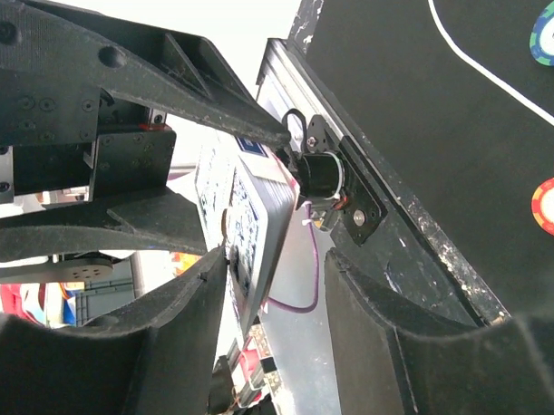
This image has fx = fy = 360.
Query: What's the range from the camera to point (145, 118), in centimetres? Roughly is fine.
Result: The camera is 21 cm from point (145, 118).
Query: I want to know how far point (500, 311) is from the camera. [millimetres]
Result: Depth: 305 mm.
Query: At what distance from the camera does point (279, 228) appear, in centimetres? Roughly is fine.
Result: It's 12 cm away.
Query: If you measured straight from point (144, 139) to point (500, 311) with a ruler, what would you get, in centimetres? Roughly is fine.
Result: About 32 cm apart.
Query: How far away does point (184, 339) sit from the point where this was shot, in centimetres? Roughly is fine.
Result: Around 8 cm.
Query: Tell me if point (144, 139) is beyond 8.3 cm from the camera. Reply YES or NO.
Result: YES.
